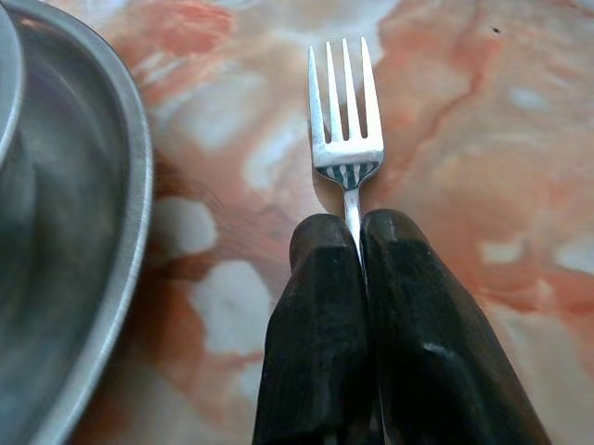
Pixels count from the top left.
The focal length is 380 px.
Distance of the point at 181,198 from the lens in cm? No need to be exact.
12 centimeters
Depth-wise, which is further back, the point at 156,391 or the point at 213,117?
the point at 213,117
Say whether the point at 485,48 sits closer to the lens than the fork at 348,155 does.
no
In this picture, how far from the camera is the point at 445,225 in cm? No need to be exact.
12 centimeters
